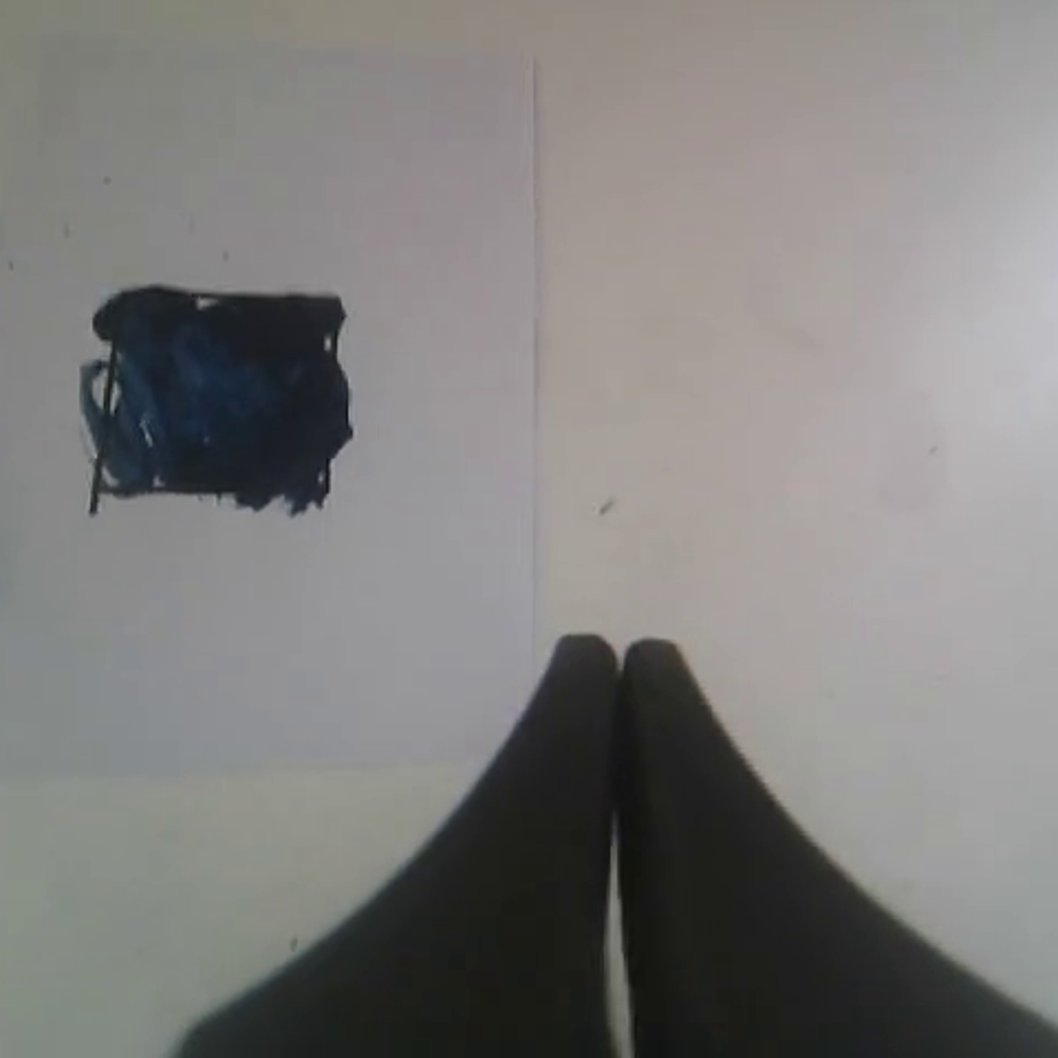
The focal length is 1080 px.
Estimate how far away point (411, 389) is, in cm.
42.2
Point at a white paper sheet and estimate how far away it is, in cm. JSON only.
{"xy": [164, 633], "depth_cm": 38.7}
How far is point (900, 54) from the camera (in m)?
0.48
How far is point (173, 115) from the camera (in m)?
0.45
